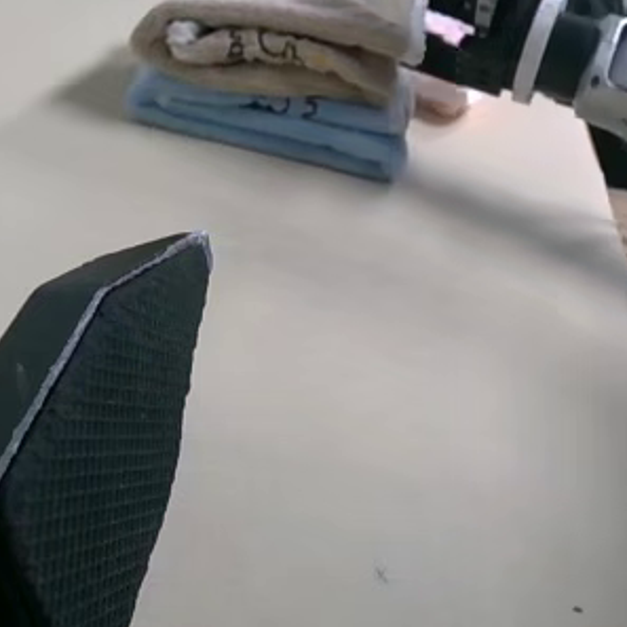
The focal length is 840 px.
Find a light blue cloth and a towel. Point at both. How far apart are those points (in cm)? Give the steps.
Light blue cloth: pixel (317, 131), depth ≈ 47.7 cm
Towel: pixel (283, 28), depth ≈ 46.0 cm
Gap in the image plane ≈ 5.8 cm
Depth gap = 47.7 - 46.0 = 1.7 cm
Total distance = √(gap in the image plane² + depth gap²) = √(5.8² + 1.7²) = 6.0 cm
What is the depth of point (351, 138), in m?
0.48
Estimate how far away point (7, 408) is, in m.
0.06
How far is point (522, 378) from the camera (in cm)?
34.2
